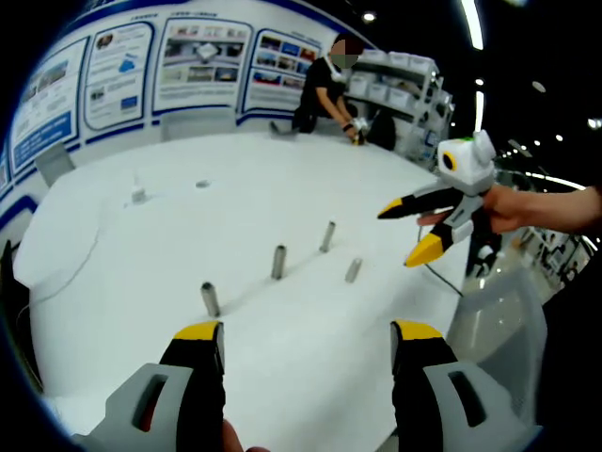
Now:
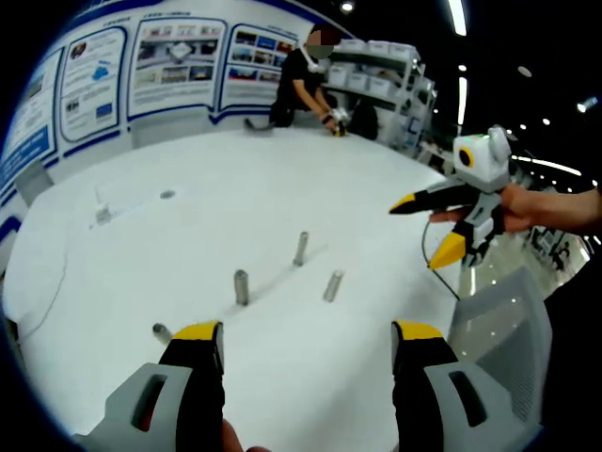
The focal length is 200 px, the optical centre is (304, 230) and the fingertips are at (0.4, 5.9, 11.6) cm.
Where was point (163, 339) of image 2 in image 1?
[209, 299]
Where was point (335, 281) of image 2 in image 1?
[355, 267]
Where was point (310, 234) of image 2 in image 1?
[336, 226]
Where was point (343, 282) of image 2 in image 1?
[362, 268]
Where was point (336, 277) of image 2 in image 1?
[356, 264]
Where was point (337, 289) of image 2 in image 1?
[357, 273]
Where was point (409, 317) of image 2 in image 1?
[412, 315]
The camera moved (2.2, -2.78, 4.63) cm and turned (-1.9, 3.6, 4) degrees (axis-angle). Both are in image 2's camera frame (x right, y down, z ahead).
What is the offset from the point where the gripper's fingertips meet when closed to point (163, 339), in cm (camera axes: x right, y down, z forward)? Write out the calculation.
In image 1: (209, 299)
Lens distortion: too large to triangulate
Estimated depth ~ 12.8 cm
Right of the camera ~ -12.8 cm
Down from the camera ~ 9.9 cm
From the fingertips = (right, down, depth) - fingertips = (-12.8, 9.9, 12.8) - (0.4, 5.9, 11.6) = (-13.2, 4.0, 1.2) cm
Is that point where the fingertips would close? no
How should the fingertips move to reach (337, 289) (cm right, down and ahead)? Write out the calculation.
In image 1: (357, 273)
Lens distortion: small
Without the rotation = (357, 273) rotated by (1.9, -3.6, -4) degrees = (346, 262)
Parallax in y = 262 - 289 = -27 px
Pixels from centre = 262 - 230 = 32 px
Depth = (focal length * move down - pixels from centre * move ahead) / parallax = (200 * (-2.78) - 32 * 4.63) / (-27) = (-556 - 148.16) / (-27) = -704.16 / (-27) = 26.1 cm
Right of the camera ~ 4.5 cm
Down from the camera ~ 8.0 cm
From the fingertips = (right, down, depth) - fingertips = (4.5, 8.0, 26.1) - (0.4, 5.9, 11.6) = (4.1, 2.1, 14.5) cm
Is that point where the fingertips would close? no
